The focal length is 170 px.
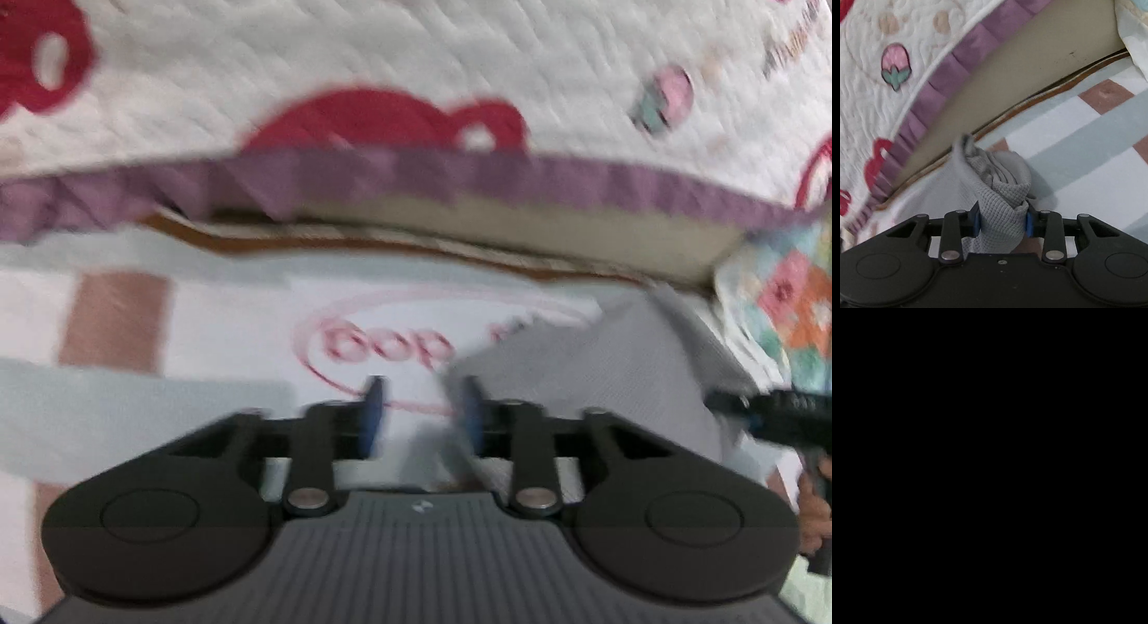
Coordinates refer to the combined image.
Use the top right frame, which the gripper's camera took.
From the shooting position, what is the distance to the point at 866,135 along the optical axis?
29.7 cm

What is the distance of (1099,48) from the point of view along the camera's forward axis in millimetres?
251

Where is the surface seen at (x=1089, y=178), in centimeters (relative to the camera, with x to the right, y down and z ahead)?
(9.9, 2.4, 16.3)

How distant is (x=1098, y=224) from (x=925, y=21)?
301mm

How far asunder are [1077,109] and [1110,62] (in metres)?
0.15

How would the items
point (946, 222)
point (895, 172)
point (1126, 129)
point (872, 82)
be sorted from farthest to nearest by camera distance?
1. point (895, 172)
2. point (872, 82)
3. point (1126, 129)
4. point (946, 222)

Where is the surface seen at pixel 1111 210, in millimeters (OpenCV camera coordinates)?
(108, 51, 130)

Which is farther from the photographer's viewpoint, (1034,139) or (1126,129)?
(1034,139)

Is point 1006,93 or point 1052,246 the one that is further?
point 1006,93

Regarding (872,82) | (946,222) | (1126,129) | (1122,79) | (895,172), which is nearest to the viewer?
(946,222)

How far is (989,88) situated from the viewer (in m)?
0.29

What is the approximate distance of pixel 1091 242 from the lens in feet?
0.19

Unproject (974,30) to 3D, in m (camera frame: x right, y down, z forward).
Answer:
(-0.030, -0.174, 0.203)

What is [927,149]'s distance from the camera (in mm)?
353

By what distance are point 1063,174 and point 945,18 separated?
0.863ft

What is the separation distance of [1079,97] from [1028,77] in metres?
0.09

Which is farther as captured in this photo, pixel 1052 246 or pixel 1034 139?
pixel 1034 139

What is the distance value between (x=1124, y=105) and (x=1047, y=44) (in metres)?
0.16

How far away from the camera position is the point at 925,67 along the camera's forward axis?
0.23 m

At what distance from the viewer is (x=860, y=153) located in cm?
32.1

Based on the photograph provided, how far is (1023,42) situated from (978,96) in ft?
0.39

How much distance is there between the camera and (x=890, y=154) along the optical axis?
32.8 centimetres

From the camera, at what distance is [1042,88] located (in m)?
0.30
